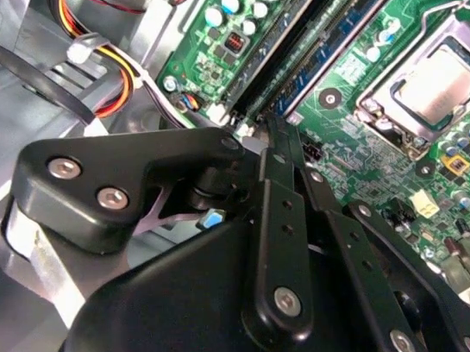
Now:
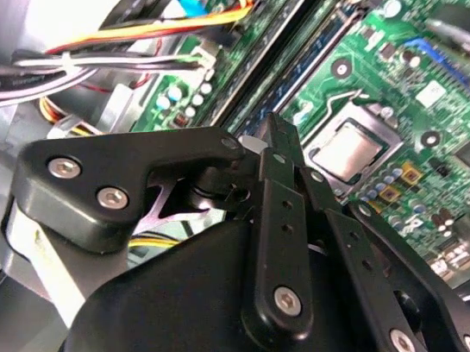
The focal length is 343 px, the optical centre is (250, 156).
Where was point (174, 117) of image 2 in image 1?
[225, 40]
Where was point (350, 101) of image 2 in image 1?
[452, 14]
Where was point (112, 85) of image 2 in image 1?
[146, 2]
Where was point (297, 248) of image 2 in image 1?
on the gripper
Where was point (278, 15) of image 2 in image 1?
out of view
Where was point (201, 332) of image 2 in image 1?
on the gripper
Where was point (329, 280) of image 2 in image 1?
on the gripper
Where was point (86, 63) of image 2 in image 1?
out of view
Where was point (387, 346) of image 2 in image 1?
on the gripper
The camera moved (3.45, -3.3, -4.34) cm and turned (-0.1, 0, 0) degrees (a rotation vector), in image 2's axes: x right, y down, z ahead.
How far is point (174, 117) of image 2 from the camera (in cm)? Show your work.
Match in image 1: (225, 40)
Lens distortion: small
With the camera's turn undone = (225, 40) rotated by (0.1, 0, 0) degrees = (225, 39)
Disparity in y = 39 - 117 = -78 px
Pixels from centre = 39 - 156 = -117 px
Depth = (focal length · move down - pixels from centre · move ahead) / disparity = (343 · (-3.3) - (-117) · (-4.34)) / (-78) = (-1131.9 - 507.78) / (-78) = -1639.68 / (-78) = 21.0 cm
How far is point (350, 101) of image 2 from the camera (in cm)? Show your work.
Match in image 1: (452, 14)
Lens distortion: small
With the camera's turn undone = (452, 14) rotated by (0.1, 0, 0) degrees = (452, 13)
Disparity in x = 452 - 350 = 102 px
Pixels from centre = 452 - 250 = 202 px
Depth = (focal length · move right - pixels from centre · move ahead) / disparity = (343 · 3.45 - 202 · (-4.34)) / 102 = (1183.35 - (-876.68)) / 102 = 2060.03 / 102 = 20.2 cm
